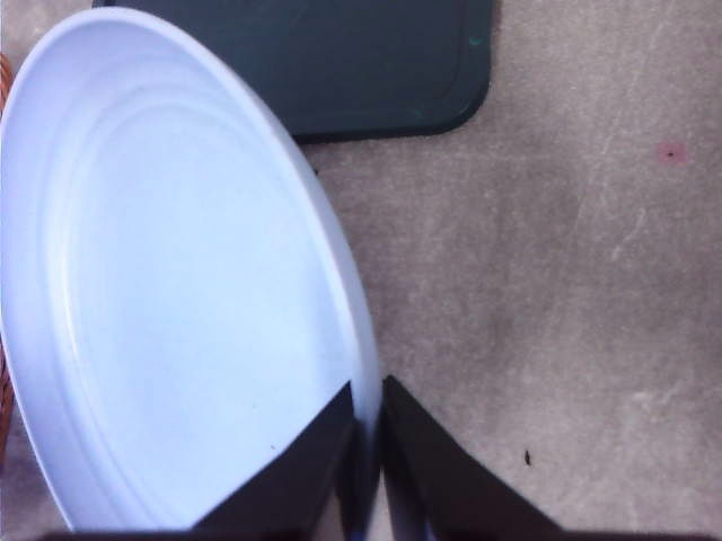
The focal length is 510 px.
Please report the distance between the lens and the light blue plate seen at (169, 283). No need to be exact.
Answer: 0.18 metres
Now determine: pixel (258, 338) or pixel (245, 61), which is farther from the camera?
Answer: Pixel (245, 61)
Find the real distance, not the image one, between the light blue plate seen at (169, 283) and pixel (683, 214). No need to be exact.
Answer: 0.19 metres
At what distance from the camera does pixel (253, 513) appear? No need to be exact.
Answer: 0.07 metres
